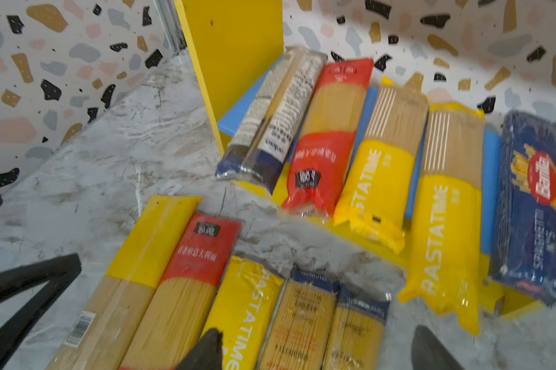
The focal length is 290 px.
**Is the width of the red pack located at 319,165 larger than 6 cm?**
yep

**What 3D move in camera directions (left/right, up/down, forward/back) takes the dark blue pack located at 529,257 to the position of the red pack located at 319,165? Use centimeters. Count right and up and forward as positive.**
-21, 9, 5

